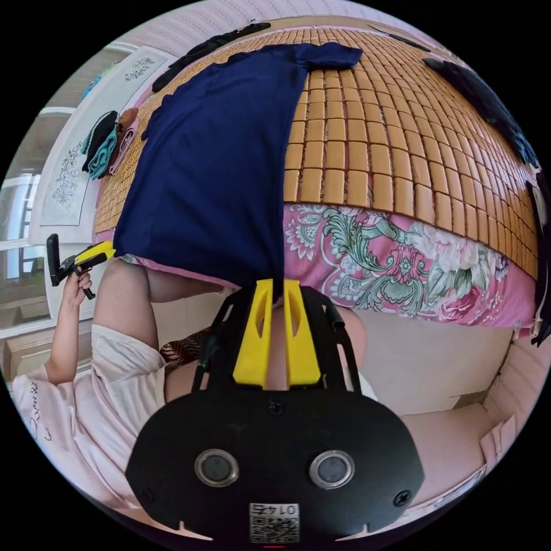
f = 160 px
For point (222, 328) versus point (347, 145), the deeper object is point (347, 145).
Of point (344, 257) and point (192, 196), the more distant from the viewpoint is point (192, 196).
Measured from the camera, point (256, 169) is 17.4 centimeters away.
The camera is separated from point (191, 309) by 100.0 centimeters.
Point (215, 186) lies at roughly 19.9 centimeters from the camera.
